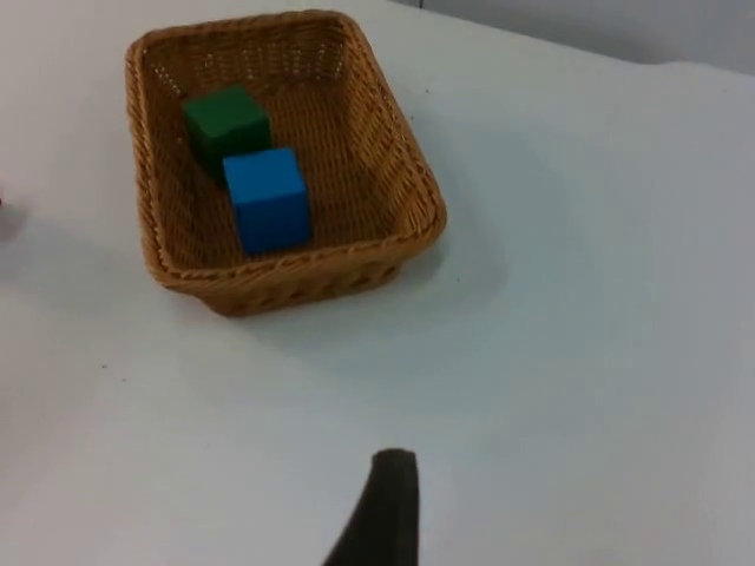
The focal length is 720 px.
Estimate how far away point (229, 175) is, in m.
0.50
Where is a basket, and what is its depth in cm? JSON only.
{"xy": [308, 64], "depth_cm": 64.8}
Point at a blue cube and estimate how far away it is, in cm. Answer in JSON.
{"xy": [266, 183], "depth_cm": 49.8}
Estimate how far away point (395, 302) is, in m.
0.51
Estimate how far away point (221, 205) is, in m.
0.56
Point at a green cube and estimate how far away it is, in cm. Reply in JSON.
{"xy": [227, 124], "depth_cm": 53.7}
